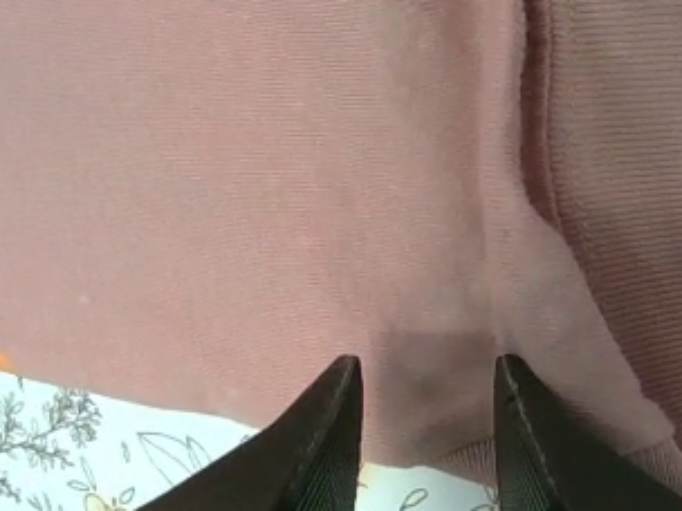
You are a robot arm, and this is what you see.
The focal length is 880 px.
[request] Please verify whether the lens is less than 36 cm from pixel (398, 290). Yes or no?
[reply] Yes.
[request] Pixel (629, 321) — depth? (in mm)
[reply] About 136 mm.
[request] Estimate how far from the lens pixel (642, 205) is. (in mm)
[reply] About 131 mm.
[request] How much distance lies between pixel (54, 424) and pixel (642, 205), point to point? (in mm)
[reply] About 174 mm.
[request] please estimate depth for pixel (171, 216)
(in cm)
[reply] About 19.2 cm.
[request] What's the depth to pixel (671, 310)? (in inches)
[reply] About 5.2 in.
